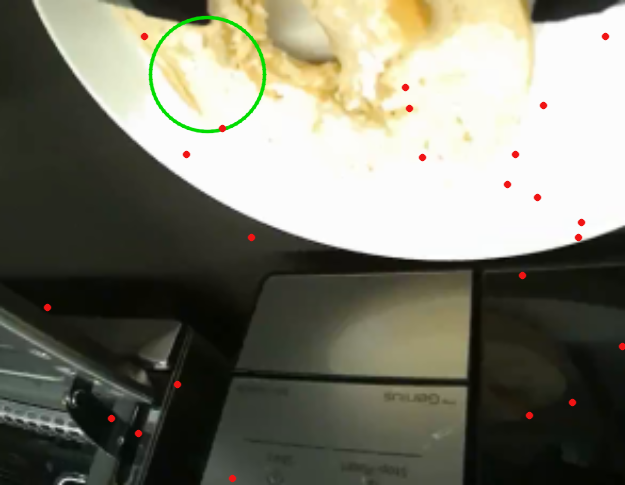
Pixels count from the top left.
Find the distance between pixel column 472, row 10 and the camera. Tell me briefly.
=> The depth is 0.095 m.
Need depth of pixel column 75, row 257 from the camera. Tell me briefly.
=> It's about 0.282 m away.
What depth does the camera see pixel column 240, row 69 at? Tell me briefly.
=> The camera is 0.125 m from pixel column 240, row 69.
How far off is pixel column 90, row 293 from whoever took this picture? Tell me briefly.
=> Somewhere near 0.315 m.
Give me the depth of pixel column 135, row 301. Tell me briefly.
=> About 0.307 m from the camera.
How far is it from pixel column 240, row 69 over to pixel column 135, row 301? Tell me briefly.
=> Around 0.214 m, point to point.
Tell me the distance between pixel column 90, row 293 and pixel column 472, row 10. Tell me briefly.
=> Approximately 0.284 m.
